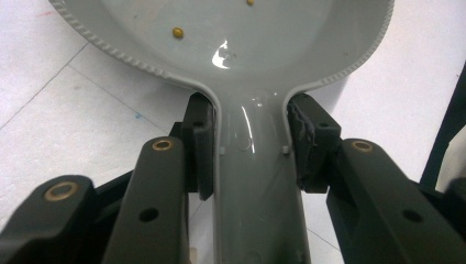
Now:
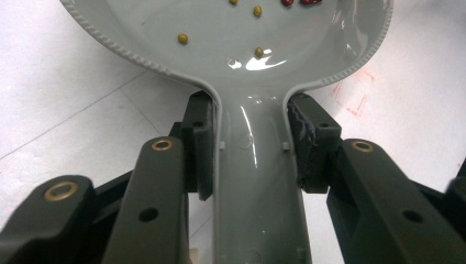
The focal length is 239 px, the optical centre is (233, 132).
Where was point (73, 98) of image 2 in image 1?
[11, 89]
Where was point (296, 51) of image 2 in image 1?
out of view
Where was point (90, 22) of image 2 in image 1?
moved
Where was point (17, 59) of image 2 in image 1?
out of view
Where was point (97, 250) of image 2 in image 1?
on the gripper
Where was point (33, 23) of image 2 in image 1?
out of view
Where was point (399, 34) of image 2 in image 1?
out of view
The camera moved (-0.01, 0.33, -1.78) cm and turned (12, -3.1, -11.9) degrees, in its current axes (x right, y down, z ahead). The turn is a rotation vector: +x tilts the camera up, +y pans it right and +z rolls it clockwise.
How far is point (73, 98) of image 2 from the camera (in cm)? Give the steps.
In image 1: (11, 89)
Lens distortion: small
Corrected for the turn = (11, 89) rotated by (-12, 3.1, 11.9) degrees = (48, 100)
Disparity in x = 48 - 73 = -25 px
Pixels from centre = 48 - 233 = -185 px
Depth = (focal length × move right - pixels from centre × move ahead) / disparity = (239 × (-0.01) - (-185) × (-1.78)) / (-25) = (-2.39 - 329.3) / (-25) = -331.69 / (-25) = 13.3 cm
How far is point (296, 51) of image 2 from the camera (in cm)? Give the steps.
In image 1: out of view, so can't triangulate
Depth by eye ≈ 12.9 cm
